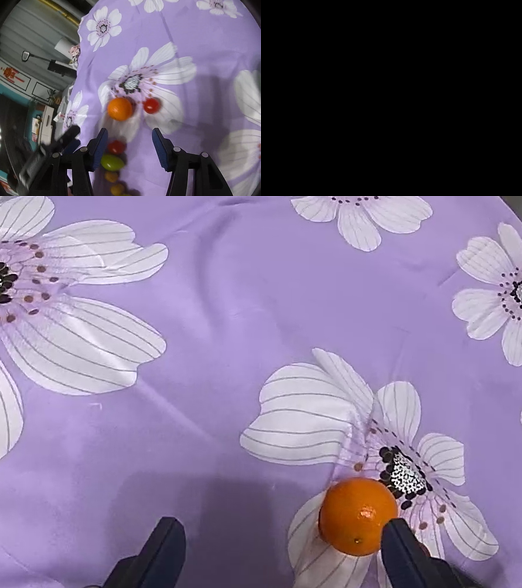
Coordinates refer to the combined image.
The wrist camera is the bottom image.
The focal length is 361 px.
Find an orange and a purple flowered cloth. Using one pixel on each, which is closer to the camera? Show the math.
Orange: pixel (358, 517), depth ~ 18.1 cm
Purple flowered cloth: pixel (228, 313), depth ~ 24.1 cm
Comparison: 18.1 < 24.1
Closer: orange
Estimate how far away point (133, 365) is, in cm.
18.6
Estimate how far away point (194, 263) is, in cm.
23.7
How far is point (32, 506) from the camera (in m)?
0.125
